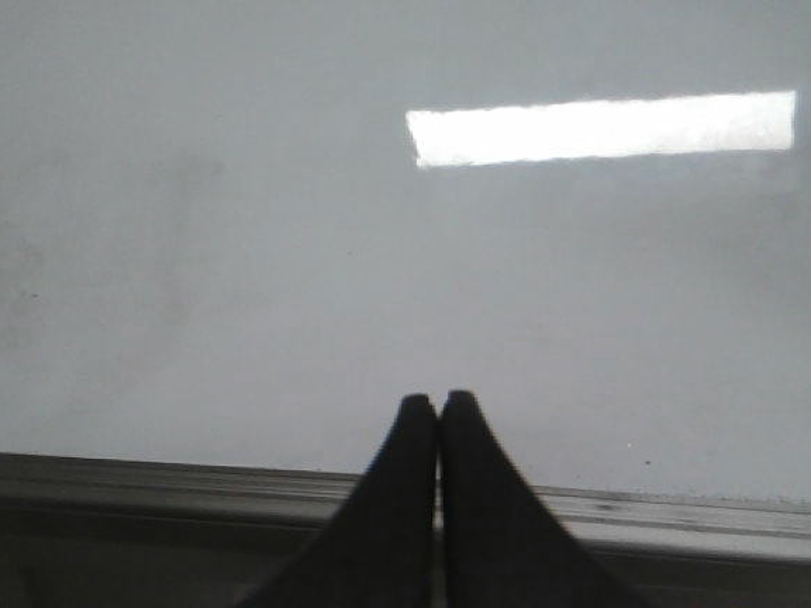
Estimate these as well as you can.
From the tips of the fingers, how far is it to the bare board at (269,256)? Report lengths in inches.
Approximately 8.1 in
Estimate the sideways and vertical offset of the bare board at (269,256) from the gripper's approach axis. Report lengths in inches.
2.9 in left; 1.4 in down
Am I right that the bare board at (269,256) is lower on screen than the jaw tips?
No
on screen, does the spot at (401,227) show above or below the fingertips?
Above
